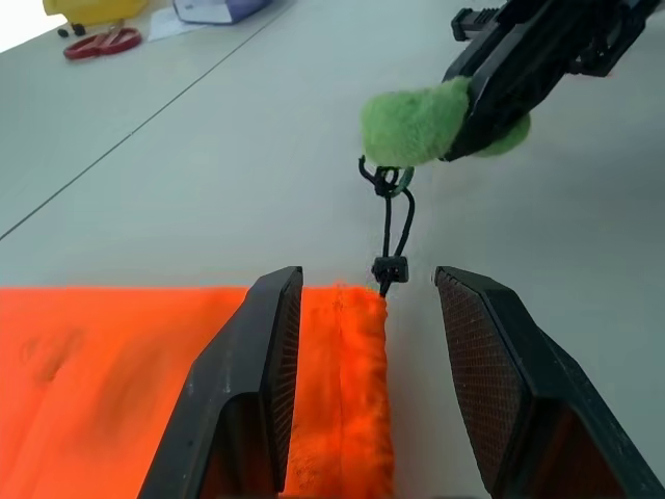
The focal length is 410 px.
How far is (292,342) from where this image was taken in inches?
3.63

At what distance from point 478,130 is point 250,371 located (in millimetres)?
116

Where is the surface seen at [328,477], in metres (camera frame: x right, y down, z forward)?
(0.000, 0.055, 0.099)

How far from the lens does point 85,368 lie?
134 mm

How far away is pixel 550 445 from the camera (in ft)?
0.203

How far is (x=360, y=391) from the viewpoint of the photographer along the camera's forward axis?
0.111 m

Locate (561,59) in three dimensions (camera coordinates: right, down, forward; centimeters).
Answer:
(8.0, -6.7, 13.9)

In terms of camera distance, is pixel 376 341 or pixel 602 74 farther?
pixel 602 74

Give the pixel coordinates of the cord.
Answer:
(390, 228)

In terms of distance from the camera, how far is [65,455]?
4.60 inches

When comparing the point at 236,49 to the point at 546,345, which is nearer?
the point at 546,345

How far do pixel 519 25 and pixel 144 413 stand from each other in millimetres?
174

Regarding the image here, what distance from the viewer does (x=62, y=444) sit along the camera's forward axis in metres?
0.119

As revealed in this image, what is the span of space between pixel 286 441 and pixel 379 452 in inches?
1.33

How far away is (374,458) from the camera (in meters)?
0.099

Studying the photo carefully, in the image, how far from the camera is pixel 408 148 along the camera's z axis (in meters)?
0.134

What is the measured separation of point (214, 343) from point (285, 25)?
0.447 metres

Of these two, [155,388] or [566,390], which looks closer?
[566,390]
